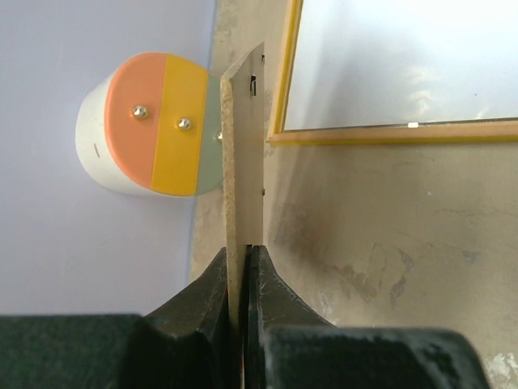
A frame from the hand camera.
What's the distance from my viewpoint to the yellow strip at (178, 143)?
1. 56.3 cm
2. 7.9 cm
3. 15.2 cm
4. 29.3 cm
1

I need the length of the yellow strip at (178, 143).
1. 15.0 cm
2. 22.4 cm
2

